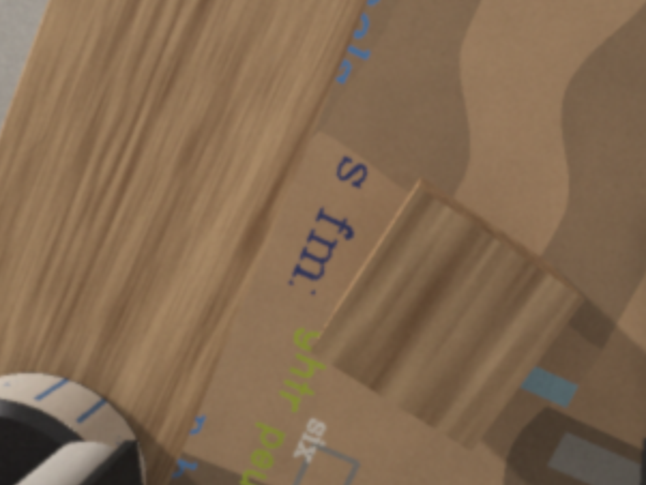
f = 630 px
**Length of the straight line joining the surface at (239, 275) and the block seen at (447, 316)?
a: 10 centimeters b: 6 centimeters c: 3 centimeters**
a

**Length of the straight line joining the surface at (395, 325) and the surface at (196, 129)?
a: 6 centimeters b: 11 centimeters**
b

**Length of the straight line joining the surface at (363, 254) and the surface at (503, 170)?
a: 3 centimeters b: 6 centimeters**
b

